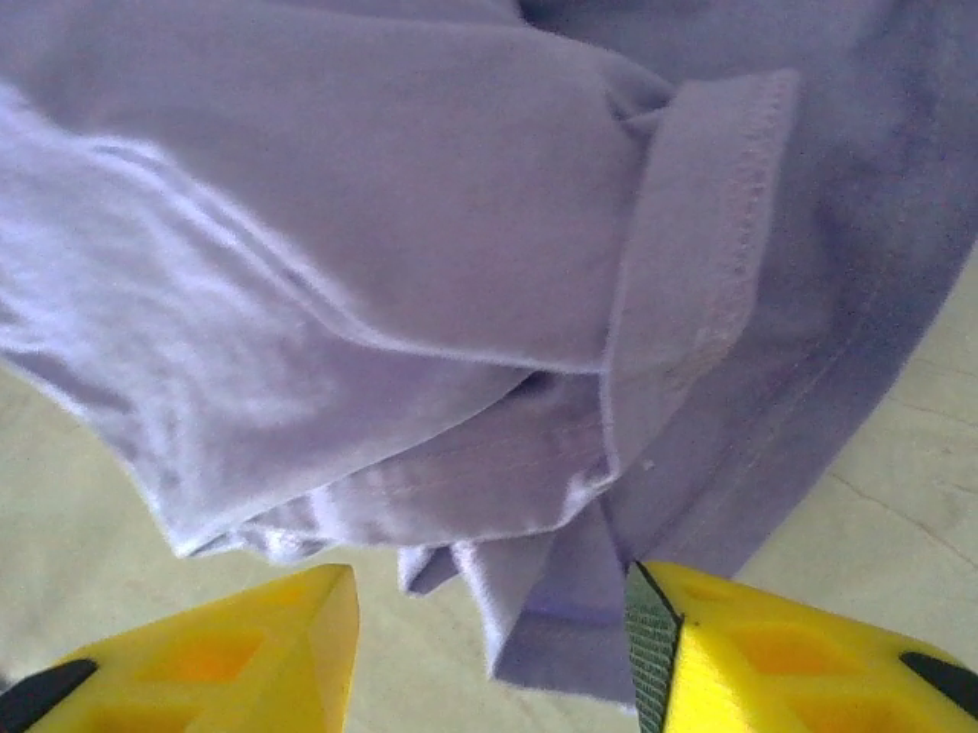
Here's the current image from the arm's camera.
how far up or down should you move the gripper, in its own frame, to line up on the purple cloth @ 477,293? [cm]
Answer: up by 3
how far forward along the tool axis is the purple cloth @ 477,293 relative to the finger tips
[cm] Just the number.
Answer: 4
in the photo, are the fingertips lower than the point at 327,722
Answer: no
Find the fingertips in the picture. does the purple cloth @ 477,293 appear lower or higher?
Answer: higher
